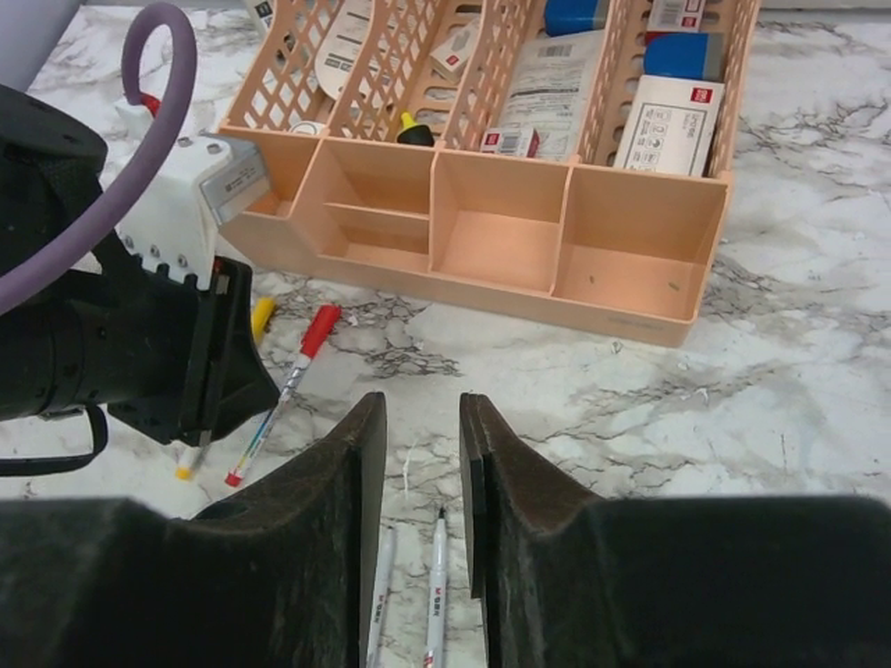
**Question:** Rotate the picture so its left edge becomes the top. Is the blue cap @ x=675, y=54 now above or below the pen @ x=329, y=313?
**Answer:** below

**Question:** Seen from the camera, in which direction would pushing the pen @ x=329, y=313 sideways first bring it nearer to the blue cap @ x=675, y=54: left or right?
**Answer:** right

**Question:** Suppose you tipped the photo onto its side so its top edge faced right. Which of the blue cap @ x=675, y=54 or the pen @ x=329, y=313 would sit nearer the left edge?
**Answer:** the pen

